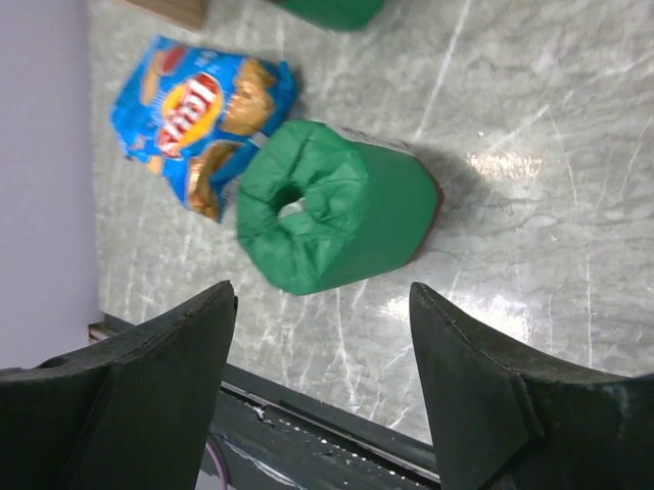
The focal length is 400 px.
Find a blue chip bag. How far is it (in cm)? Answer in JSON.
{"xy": [196, 109], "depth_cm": 42.7}
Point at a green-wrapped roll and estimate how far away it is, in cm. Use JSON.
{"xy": [369, 201], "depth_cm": 23.2}
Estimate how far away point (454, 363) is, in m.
0.09
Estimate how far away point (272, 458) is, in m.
0.46
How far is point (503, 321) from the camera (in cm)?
29.0
